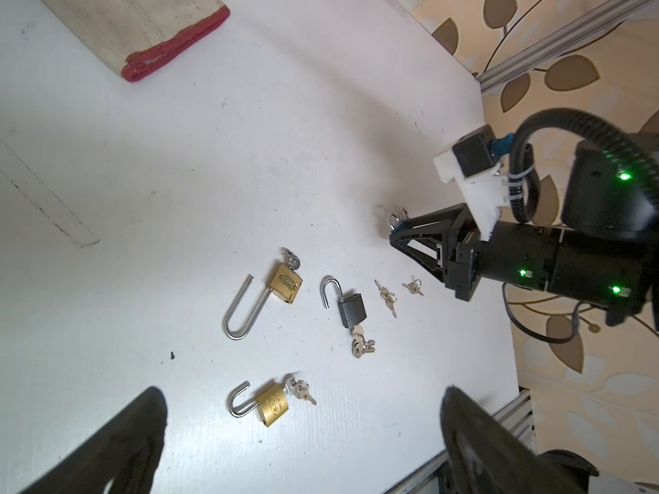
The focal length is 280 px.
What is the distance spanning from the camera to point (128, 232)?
19.1cm

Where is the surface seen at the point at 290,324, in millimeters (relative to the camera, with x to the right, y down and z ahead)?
(-40, 72, 274)

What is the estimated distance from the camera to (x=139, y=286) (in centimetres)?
19.1

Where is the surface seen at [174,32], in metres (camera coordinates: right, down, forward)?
(-0.132, -0.170, 0.222)

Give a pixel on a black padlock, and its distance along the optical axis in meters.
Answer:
[351, 309], 0.319 meters

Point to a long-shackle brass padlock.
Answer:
[283, 289]

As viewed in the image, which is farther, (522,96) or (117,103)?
(522,96)

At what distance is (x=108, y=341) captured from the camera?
17.6cm

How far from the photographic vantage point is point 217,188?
241 mm

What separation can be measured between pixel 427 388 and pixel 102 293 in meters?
0.412

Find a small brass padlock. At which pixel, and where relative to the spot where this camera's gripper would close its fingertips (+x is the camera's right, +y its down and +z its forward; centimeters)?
(271, 404), offset (-4.2, 7.9, 14.5)

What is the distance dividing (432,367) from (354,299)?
19.8cm

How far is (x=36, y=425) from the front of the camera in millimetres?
148

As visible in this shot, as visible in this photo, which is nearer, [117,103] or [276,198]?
[117,103]

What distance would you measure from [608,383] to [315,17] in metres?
0.808

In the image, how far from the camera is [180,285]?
21.0cm

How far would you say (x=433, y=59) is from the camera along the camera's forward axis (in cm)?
57.9

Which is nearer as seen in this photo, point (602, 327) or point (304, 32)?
point (304, 32)

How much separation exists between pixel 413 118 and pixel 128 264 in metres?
0.475

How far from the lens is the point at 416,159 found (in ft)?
1.571
